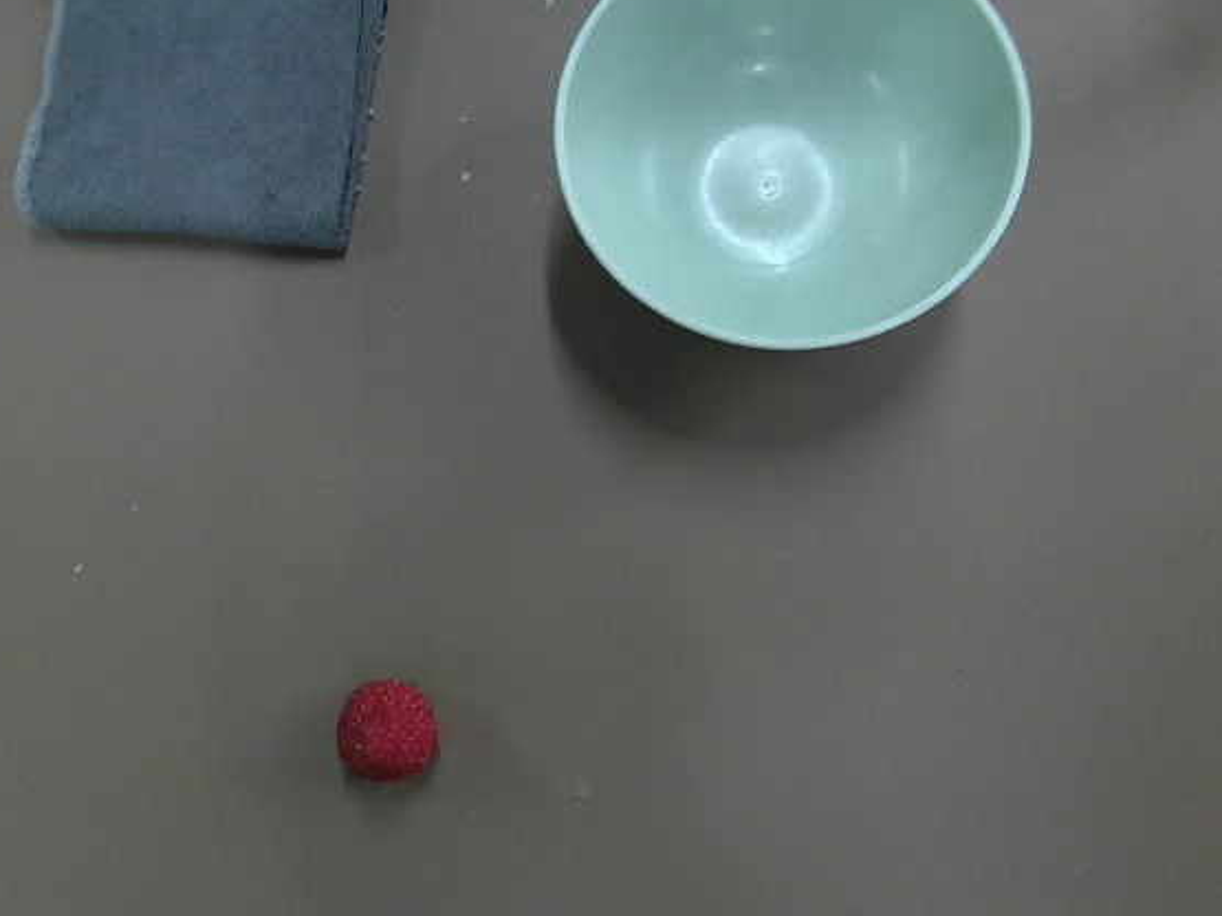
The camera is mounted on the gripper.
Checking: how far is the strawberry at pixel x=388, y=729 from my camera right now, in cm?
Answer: Approx. 30.7 centimetres
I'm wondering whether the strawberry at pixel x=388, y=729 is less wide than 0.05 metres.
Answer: Yes
